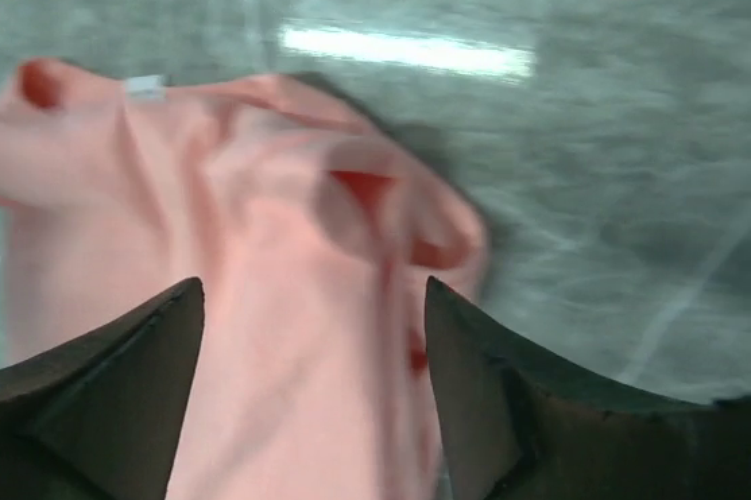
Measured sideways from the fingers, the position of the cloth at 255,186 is 2.0cm left.
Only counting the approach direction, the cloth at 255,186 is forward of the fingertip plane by 4.2cm.
